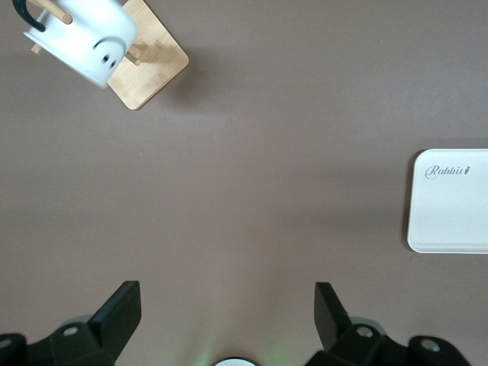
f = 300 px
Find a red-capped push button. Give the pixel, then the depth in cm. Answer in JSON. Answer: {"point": null, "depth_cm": null}
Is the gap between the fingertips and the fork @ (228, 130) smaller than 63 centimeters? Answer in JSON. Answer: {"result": null}
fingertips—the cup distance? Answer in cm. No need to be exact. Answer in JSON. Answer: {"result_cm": 31}
